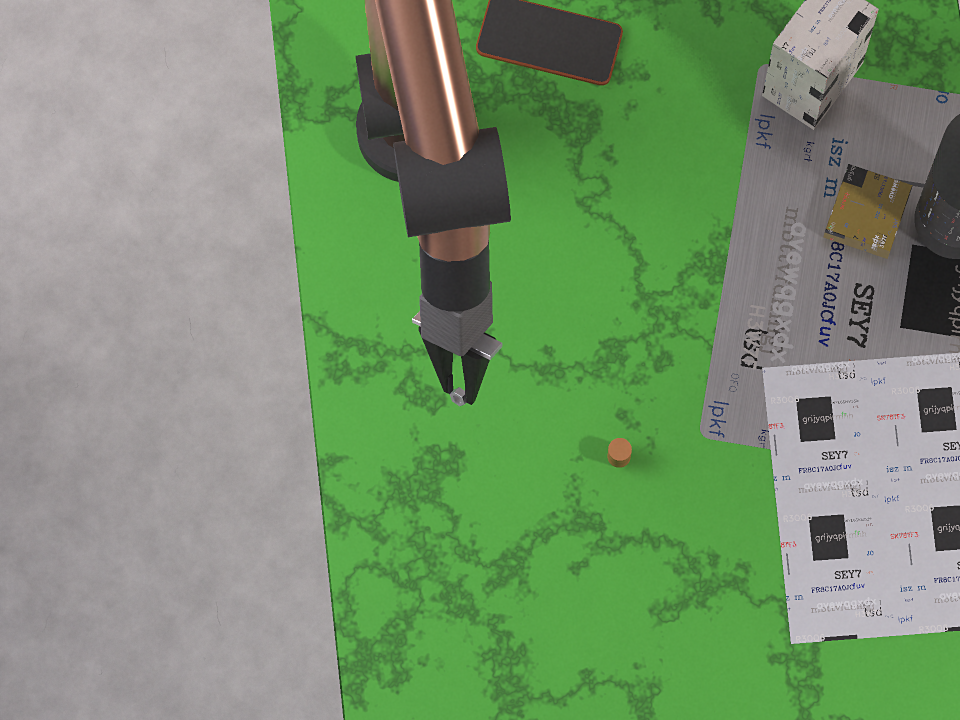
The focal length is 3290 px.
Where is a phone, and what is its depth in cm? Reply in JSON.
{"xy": [550, 40], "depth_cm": 357.8}
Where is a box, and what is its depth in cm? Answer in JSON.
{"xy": [867, 211], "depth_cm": 350.1}
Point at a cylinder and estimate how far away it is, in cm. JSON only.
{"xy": [619, 452], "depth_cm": 343.0}
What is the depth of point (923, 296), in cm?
350.5
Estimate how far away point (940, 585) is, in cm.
342.0
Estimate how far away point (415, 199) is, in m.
2.980
